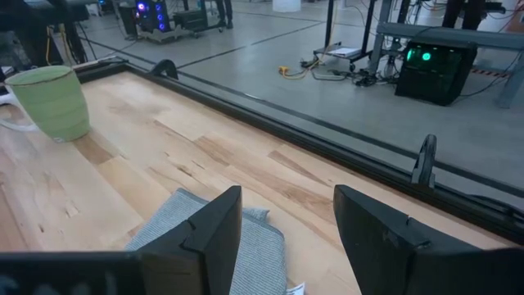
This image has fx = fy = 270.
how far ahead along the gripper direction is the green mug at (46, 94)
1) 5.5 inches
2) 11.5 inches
2) 11.5 inches
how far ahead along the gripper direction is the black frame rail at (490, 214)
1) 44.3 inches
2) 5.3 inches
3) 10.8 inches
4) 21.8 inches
2) 5.3 inches
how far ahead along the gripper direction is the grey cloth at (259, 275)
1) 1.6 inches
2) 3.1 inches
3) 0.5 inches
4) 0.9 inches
2) 3.1 inches
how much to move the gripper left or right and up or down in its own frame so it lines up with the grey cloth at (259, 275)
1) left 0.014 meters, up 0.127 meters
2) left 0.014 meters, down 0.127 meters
2) left 0.014 meters, down 0.127 meters
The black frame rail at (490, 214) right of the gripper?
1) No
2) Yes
2) Yes
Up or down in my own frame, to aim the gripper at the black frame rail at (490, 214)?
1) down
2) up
1) down
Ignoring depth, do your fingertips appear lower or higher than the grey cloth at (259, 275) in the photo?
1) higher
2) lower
1) higher
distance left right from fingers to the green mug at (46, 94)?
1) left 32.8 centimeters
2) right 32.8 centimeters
1) left 32.8 centimeters
